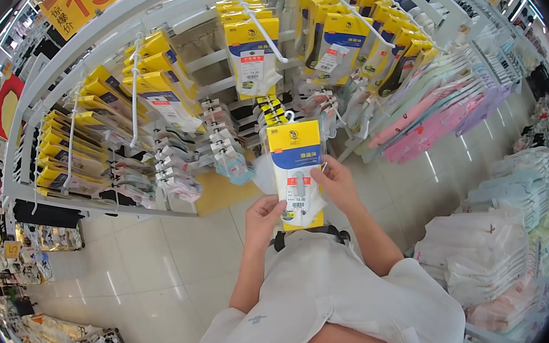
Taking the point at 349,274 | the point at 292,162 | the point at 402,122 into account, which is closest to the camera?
the point at 349,274

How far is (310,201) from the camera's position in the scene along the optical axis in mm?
413

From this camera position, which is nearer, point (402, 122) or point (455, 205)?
point (402, 122)

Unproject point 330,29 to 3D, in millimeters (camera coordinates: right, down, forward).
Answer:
(110, -277, 322)

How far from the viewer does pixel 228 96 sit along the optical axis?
29.70 inches

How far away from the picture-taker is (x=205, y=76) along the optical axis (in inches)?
23.07

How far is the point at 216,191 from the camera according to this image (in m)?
1.59

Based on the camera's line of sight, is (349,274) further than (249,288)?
No

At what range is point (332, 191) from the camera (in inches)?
14.74

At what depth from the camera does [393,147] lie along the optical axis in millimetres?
921

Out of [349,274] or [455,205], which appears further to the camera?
[455,205]

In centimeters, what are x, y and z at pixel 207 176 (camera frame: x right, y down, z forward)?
(-54.0, 4.0, 161.8)

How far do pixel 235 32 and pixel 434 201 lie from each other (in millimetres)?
2100

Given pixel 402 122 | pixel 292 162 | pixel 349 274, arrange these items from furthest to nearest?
pixel 402 122
pixel 292 162
pixel 349 274

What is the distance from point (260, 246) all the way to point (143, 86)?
378 mm

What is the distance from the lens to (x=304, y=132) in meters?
0.35

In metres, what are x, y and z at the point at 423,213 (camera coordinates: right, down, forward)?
(1.367, 0.387, 1.496)

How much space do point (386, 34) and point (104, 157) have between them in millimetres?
846

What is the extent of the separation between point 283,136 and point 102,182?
0.56 m

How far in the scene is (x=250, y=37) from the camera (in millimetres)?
304

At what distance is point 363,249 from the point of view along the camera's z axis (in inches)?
14.99

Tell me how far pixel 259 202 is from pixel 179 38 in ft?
1.56

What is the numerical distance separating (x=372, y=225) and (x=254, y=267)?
0.844 feet
